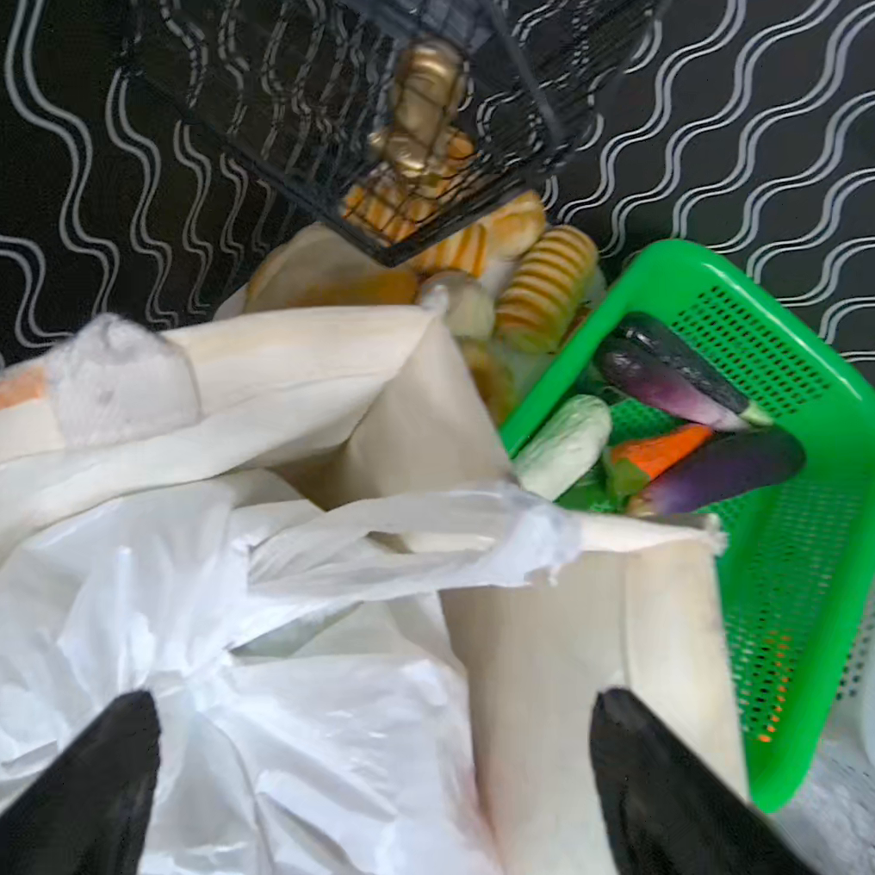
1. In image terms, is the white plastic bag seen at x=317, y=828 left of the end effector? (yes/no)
yes
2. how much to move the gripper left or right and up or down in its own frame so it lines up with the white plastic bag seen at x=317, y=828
left 0.7 inches / down 4.4 inches
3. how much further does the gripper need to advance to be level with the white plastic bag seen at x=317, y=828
1.8 inches
